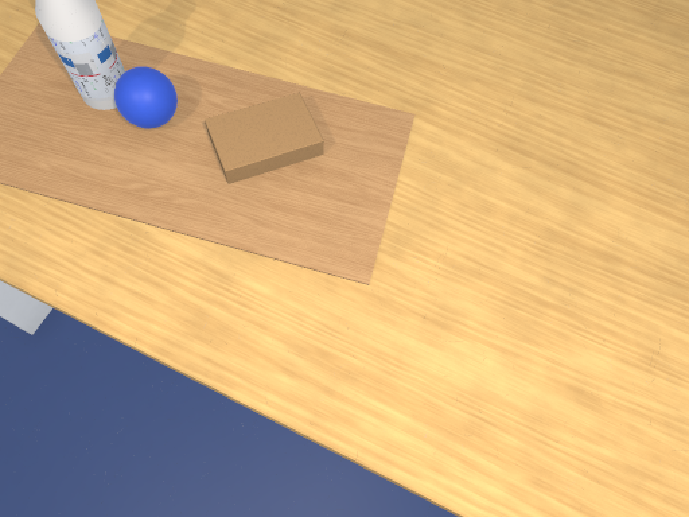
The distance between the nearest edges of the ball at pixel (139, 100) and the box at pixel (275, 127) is 4cm.
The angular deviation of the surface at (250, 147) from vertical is 90°.
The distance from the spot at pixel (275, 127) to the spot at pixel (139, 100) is 15cm.
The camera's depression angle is 65°.
